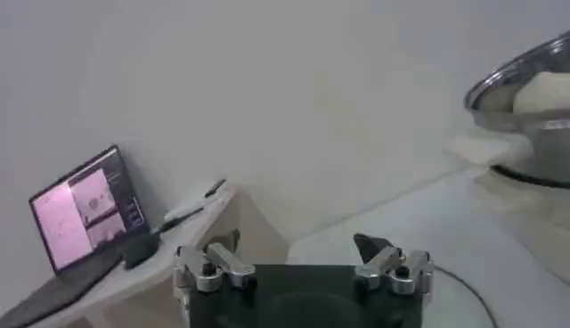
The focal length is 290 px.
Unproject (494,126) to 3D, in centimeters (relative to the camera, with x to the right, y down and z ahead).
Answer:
(21.1, -3.8, 29.0)

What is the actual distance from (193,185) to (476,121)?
2.201 ft

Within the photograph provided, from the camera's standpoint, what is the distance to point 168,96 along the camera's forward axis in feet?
2.427

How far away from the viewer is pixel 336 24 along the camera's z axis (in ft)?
2.005

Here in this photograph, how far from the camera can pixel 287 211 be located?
2.527 feet

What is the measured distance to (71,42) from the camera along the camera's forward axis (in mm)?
748

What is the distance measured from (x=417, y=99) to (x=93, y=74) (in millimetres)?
799

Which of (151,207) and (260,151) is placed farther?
(151,207)

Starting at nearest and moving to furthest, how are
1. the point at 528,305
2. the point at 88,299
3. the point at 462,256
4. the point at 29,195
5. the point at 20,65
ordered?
the point at 528,305 → the point at 462,256 → the point at 88,299 → the point at 20,65 → the point at 29,195

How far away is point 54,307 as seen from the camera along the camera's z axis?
0.558m

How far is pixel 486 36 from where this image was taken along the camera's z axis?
0.564 m

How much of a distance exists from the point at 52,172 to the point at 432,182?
3.497ft

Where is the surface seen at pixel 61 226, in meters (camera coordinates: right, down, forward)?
(-0.672, 0.189, 0.881)

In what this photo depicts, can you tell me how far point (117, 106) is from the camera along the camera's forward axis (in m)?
0.777

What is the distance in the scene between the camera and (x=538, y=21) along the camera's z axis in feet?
1.770

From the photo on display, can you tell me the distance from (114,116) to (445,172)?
84.5 cm

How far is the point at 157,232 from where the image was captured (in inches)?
27.45

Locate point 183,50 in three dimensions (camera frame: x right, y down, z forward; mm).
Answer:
(-238, -271, 696)

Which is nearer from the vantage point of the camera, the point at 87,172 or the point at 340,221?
the point at 340,221

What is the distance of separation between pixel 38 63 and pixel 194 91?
0.455 meters

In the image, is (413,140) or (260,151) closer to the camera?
(413,140)

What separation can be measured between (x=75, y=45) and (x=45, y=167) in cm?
38.9

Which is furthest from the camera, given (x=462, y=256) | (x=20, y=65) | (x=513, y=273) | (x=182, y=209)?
(x=20, y=65)
